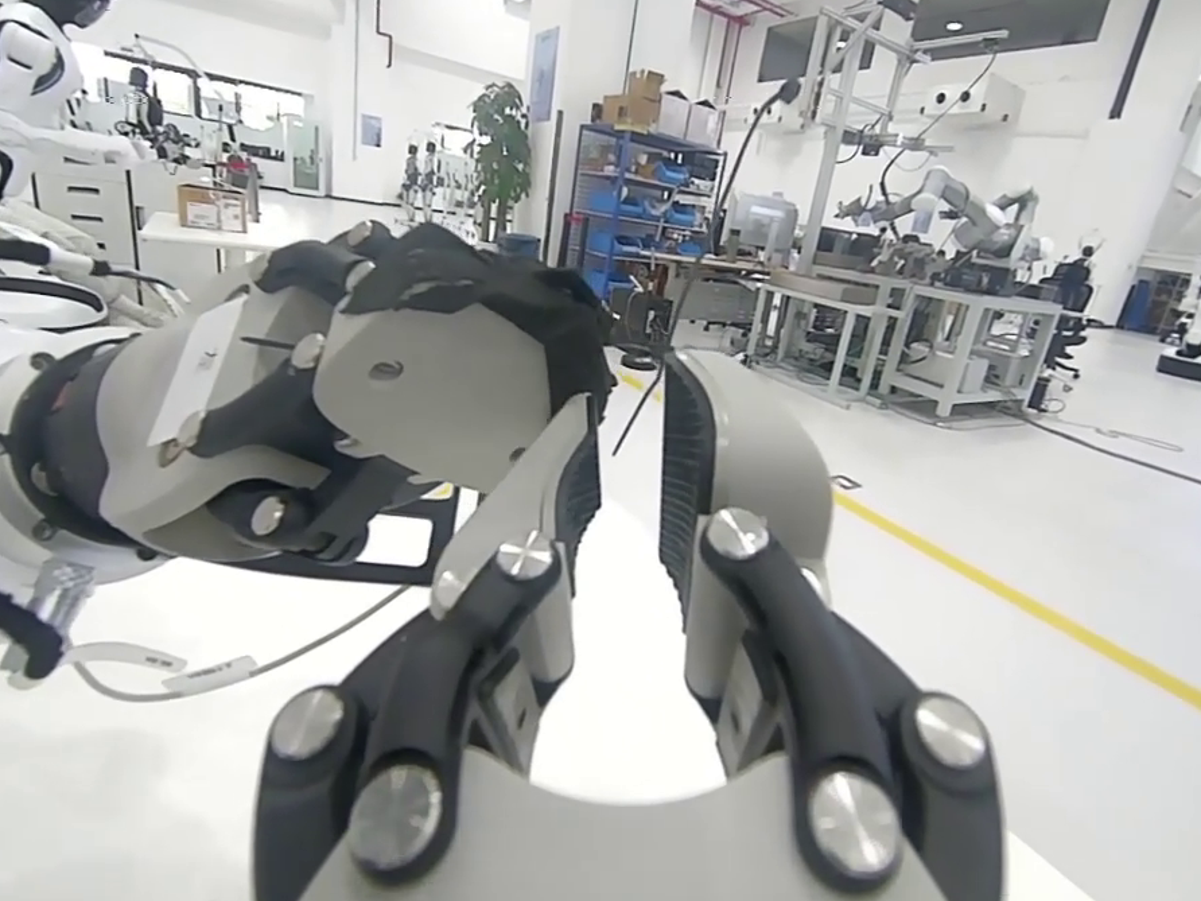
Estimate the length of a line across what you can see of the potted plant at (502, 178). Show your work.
Actual size: about 127.1 cm
Opposite edges: (498, 83), (505, 231)
Size in the image = sqrt((505 - 498)^2 + (231 - 83)^2) = 148 px
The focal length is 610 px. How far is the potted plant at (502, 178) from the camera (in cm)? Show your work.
Depth = focal length * actual size / size in the image = 610 * 127.1 / 148 = 523.9 cm
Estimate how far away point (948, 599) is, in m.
1.843
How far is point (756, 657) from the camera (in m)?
0.076
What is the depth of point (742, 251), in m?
4.429
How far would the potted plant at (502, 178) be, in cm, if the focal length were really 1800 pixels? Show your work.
Depth = focal length * actual size / size in the image = 1800 * 127.1 / 148 = 1545.8 cm
